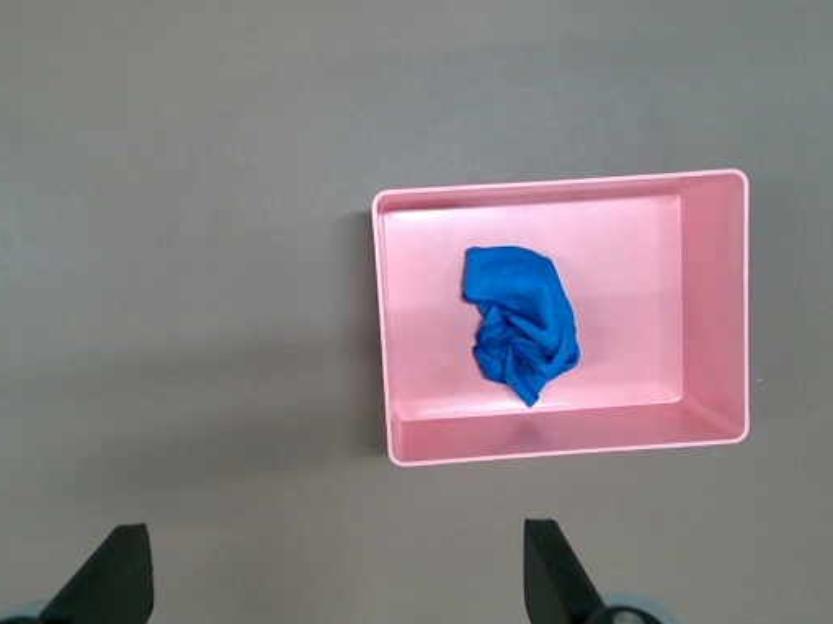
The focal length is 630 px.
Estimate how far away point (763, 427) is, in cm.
63.2
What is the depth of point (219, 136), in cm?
59.9
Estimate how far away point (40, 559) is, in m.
0.645
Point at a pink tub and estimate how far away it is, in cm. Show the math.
Position in the image: (645, 250)
Edge pixels: (381, 329), (746, 306)
Size in the image = √((746 − 381)² + (329 − 306)²) = 366 px
Actual size ≈ 32.4 cm
Depth = focal length × actual size ÷ size in the image = 630 × 32.4 ÷ 366 = 55.8 cm
